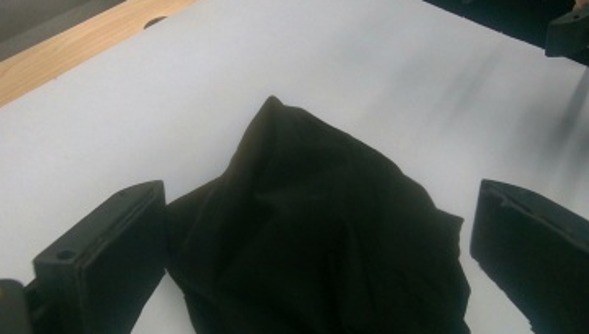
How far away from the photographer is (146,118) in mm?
332

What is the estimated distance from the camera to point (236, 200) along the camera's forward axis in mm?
198

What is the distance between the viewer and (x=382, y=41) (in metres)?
0.424

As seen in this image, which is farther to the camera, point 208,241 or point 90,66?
point 90,66

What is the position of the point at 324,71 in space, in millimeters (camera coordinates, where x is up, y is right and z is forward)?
(103, 32, 387)

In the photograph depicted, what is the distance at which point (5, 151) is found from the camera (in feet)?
0.985

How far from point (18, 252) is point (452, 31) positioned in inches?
19.51

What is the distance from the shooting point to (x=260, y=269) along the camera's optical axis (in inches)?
7.56

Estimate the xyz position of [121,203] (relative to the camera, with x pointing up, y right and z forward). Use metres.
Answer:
(-0.008, -0.039, 0.079)

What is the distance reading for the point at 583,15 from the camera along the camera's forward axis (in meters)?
0.199

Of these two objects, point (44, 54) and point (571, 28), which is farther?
point (44, 54)

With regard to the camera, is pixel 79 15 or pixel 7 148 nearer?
pixel 7 148

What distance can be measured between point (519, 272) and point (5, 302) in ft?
0.329

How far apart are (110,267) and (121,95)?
1.071ft

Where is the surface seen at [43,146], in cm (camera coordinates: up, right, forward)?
(1.8, -22.3, 30.6)

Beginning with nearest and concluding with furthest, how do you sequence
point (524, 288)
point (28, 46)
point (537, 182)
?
point (524, 288)
point (537, 182)
point (28, 46)

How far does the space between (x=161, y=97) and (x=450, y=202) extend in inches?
11.23

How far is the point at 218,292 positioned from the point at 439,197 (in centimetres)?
20.0

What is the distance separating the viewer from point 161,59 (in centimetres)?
38.2

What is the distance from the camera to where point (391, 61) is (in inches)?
15.88

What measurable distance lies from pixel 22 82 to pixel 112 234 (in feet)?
1.361

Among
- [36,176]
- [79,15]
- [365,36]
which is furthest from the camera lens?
[79,15]

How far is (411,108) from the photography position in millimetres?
362
